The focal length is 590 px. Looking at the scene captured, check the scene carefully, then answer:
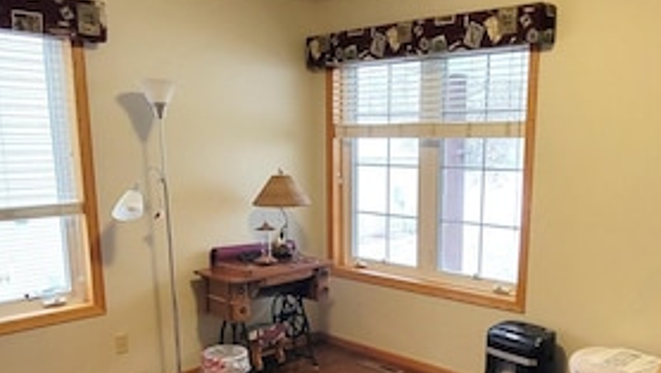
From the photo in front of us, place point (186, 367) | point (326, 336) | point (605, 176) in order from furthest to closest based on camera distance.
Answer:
point (326, 336) > point (186, 367) > point (605, 176)

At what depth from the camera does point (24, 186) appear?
311cm

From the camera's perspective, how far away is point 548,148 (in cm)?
309

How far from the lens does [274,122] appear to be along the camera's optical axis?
4.13 meters

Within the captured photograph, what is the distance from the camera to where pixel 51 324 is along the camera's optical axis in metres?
3.14

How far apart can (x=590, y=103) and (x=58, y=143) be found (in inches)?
107

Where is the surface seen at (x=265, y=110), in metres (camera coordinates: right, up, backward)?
(-0.41, 0.48, -4.07)

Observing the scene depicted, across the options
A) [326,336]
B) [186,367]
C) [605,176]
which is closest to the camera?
[605,176]

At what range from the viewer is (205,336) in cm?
380

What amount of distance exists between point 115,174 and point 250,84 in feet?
3.55

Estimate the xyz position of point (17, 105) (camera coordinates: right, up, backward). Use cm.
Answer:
(-150, 37, -309)

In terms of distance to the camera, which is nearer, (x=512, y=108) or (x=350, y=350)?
(x=512, y=108)

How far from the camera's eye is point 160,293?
3.58 m

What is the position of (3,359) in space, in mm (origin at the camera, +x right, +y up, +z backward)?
(-1598, -871, -2972)

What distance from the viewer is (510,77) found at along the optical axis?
10.8ft

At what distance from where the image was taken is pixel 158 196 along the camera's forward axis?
3561 mm

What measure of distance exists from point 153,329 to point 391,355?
1.54 m

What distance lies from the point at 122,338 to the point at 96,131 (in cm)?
115

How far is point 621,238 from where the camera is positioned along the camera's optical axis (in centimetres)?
283

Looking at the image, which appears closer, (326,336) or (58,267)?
(58,267)

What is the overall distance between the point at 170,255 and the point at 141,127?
2.49 feet

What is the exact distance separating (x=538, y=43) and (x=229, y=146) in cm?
194

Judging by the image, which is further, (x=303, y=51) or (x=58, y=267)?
(x=303, y=51)
